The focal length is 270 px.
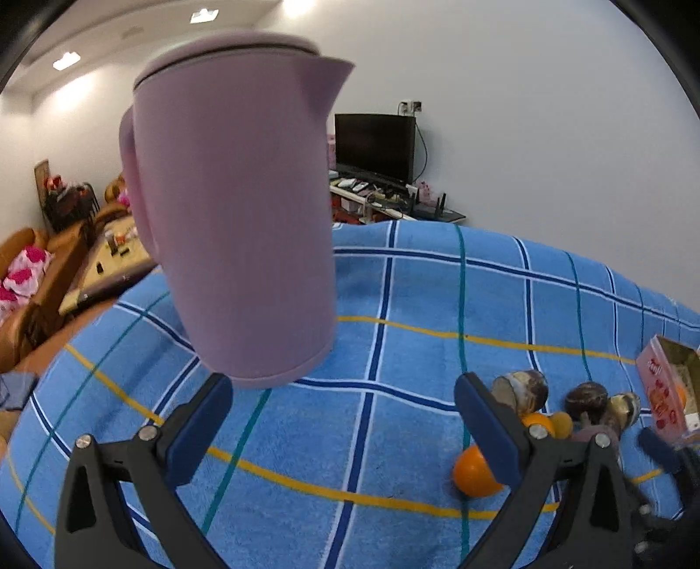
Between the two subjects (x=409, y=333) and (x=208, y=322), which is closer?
(x=208, y=322)

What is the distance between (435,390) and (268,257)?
5.93 inches

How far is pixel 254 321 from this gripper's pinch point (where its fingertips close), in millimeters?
66

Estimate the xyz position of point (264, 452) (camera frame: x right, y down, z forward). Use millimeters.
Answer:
(-52, 101, 150)

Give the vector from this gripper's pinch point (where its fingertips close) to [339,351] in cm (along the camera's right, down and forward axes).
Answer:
(-0.2, 1.0, 9.5)

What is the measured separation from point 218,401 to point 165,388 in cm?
13.3

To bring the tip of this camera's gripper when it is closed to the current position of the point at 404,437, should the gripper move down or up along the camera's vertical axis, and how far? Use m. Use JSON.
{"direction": "down", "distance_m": 0.054}

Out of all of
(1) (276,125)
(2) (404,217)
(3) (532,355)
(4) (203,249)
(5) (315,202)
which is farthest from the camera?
(2) (404,217)

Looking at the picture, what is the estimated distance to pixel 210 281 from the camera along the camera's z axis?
0.462 feet

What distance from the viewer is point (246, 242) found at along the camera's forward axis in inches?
5.22

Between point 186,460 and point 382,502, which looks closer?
point 186,460

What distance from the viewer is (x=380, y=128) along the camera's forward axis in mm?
1490

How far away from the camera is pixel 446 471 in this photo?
136 mm

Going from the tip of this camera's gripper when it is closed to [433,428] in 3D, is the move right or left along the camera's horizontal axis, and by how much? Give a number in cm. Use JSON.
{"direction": "right", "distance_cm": 6.2}

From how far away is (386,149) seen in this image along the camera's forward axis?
1533mm

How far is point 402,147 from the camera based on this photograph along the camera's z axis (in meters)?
1.427

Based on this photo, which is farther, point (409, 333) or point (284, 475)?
point (409, 333)

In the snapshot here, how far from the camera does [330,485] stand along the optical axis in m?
0.131

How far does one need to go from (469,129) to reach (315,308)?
1.535 m

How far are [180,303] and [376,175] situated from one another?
5.946 ft

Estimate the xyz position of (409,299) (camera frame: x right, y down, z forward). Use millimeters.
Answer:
(67, 0, 261)

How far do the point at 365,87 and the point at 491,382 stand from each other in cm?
217.1

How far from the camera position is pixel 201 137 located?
0.094 metres

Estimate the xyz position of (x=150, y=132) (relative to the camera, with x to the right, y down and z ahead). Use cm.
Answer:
(-9.7, -8.4, 8.9)

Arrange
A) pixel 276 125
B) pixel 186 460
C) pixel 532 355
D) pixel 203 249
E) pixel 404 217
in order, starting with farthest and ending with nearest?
1. pixel 404 217
2. pixel 532 355
3. pixel 203 249
4. pixel 276 125
5. pixel 186 460

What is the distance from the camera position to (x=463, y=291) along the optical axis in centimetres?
24.8

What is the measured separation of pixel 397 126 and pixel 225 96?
1672 mm
